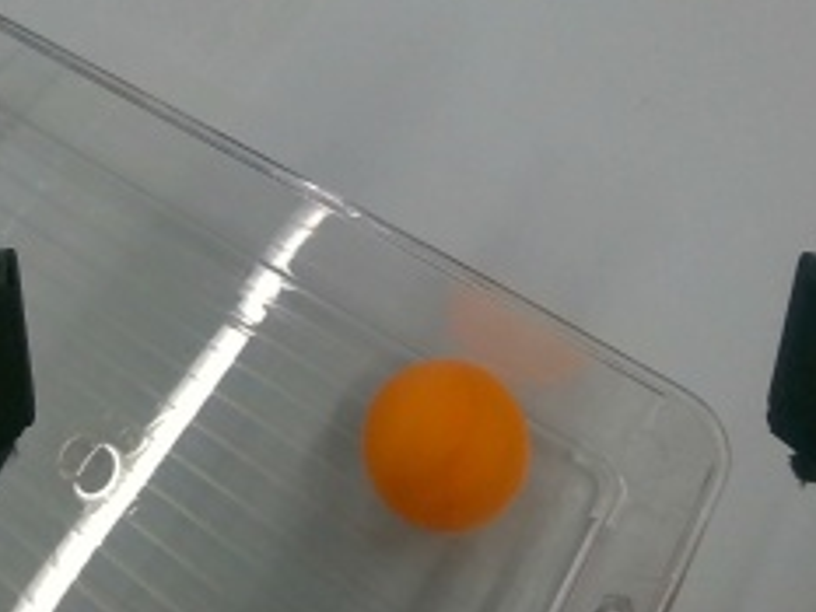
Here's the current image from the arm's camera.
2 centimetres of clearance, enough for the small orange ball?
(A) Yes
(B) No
B
